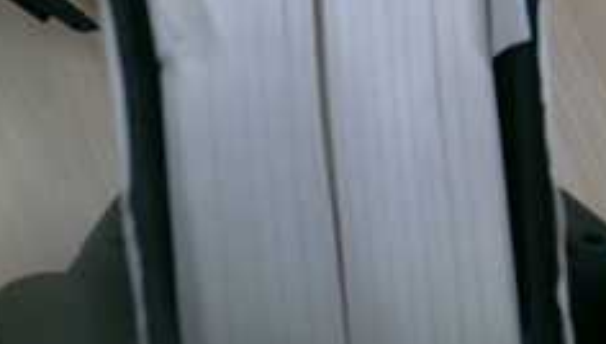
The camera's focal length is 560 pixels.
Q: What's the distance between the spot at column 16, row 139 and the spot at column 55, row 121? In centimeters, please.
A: 2.1 centimeters.
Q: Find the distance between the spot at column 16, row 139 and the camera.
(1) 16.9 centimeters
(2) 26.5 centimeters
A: (2) 26.5 centimeters
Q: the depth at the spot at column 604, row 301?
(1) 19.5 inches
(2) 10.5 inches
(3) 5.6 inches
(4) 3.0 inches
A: (4) 3.0 inches
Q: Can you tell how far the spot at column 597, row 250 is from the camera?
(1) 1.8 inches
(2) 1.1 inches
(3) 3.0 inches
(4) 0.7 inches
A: (3) 3.0 inches
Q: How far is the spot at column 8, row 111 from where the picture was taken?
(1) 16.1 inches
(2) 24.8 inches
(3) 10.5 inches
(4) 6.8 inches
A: (3) 10.5 inches
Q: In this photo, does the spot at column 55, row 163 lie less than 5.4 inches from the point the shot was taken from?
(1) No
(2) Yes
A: (1) No
